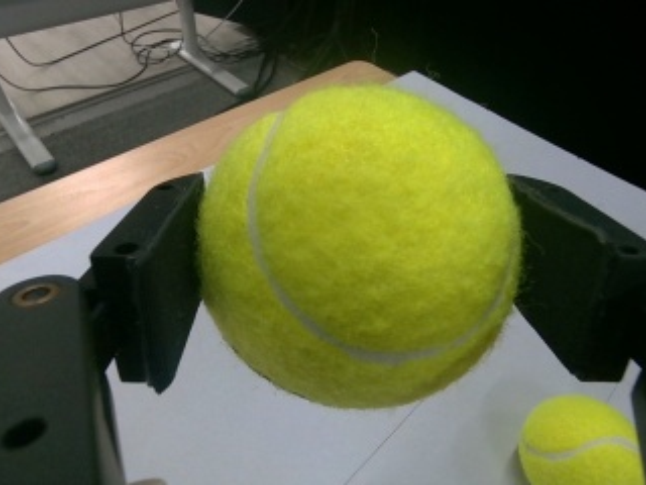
Input: the depth at pixel column 582, row 306?
[A] 45.2 cm
[B] 14.6 cm
[C] 8.3 cm
[D] 25.7 cm
Output: [C] 8.3 cm
Input: Is pixel column 45, row 338 nearer the camera than pixel column 616, row 386 is?
[A] No
[B] Yes
Output: [B] Yes
Input: what's the real distance pixel column 192, row 239 to pixel column 616, row 386
[A] 76.1 cm
[B] 16.5 cm
[C] 35.4 cm
[D] 163.7 cm
Output: [C] 35.4 cm
Input: In the actual world, pixel column 45, row 338 is how far from pixel column 160, row 229?
[A] 2.8 cm
[B] 1.3 cm
[C] 0.3 cm
[D] 0.6 cm
Output: [A] 2.8 cm
Input: Hey, which is nearer the camera, pixel column 206, row 71 or pixel column 160, row 229?
[A] pixel column 206, row 71
[B] pixel column 160, row 229
Output: [B] pixel column 160, row 229
Input: Work out how far pixel column 412, row 249 is from the camera's viewpoint.
[A] 70.3 cm
[B] 7.4 cm
[C] 33.2 cm
[D] 15.7 cm
Output: [B] 7.4 cm
Input: Work out how far pixel column 192, row 239 is from the camera's viewpoint.
[A] 30.9 cm
[B] 17.5 cm
[C] 9.9 cm
Output: [C] 9.9 cm
Input: Roughly how far is pixel column 206, row 71 from pixel column 412, row 249 in the actual scene?
[A] 420.9 cm
[B] 202.1 cm
Output: [B] 202.1 cm
